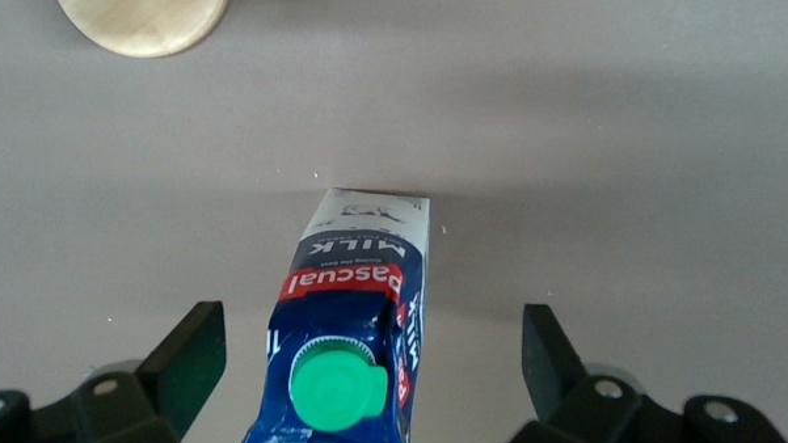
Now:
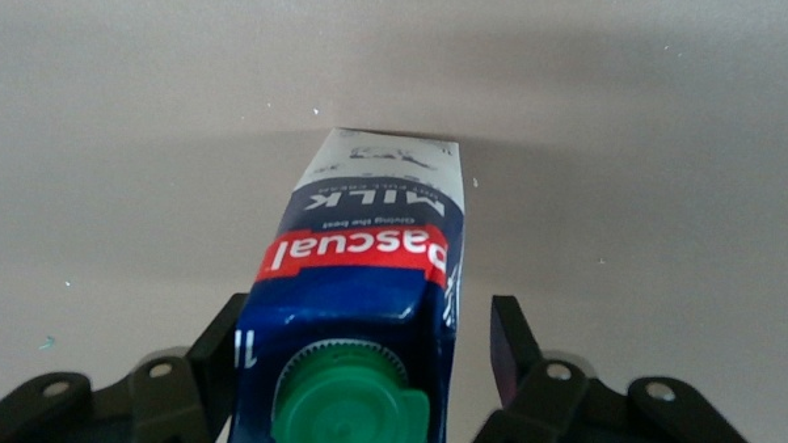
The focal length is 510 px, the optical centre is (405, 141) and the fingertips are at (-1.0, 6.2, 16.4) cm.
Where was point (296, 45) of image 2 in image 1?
[300, 124]
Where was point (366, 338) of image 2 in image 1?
[348, 335]
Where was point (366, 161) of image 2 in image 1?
[353, 217]
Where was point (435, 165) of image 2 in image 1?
[405, 219]
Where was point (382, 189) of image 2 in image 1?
[362, 239]
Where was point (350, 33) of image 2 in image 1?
[342, 114]
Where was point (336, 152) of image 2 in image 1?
[331, 209]
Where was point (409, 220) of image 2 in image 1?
[378, 260]
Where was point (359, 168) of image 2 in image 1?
[348, 223]
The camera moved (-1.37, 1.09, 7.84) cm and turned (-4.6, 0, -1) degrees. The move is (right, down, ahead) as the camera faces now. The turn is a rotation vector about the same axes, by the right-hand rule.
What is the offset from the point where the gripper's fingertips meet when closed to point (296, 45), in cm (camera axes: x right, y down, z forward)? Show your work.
Same point in image 1: (300, 124)
Lens distortion: small
Without the rotation = (300, 124) rotated by (4.6, 0, 1) degrees = (300, 81)
Parallax in y = 81 - 45 = 36 px
Pixels from centre = 81 - 141 = -60 px
Depth = (focal length * move down - pixels from centre * move ahead) / parallax = (510 * 1.09 - (-60) * 7.84) / 36 = (555.9 - (-470.4)) / 36 = 1026.3 / 36 = 28.5 cm
Right of the camera = (x - centre x) * depth / focal length = (296 - 405) * 28.5 / 510 = -6.1 cm
Down from the camera = (y - centre y) * depth / focal length = (45 - 141) * 28.5 / 510 = -5.4 cm
Offset = (right, down, depth) - fingertips = (-6.1, -5.4, 28.5) - (-1.0, 6.2, 16.4) = (-5.1, -11.6, 12.1) cm
Between the fingers? no
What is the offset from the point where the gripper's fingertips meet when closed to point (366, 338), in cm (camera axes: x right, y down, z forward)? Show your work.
Same point in image 1: (348, 335)
Lens distortion: small
Without the rotation = (348, 335) rotated by (4.6, 0, 1) degrees = (347, 288)
Parallax in y = 288 - 338 = -50 px
Pixels from centre = 288 - 141 = 147 px
Depth = (focal length * move down - pixels from centre * move ahead) / parallax = (510 * 1.09 - 147 * 7.84) / (-50) = (555.9 - 1152.48) / (-50) = -596.58 / (-50) = 11.9 cm
Right of the camera = (x - centre x) * depth / focal length = (366 - 405) * 11.9 / 510 = -0.9 cm
Down from the camera = (y - centre y) * depth / focal length = (338 - 141) * 11.9 / 510 = 4.6 cm
Offset = (right, down, depth) - fingertips = (-0.9, 4.6, 11.9) - (-1.0, 6.2, 16.4) = (0.1, -1.6, -4.5) cm
Between the fingers? no
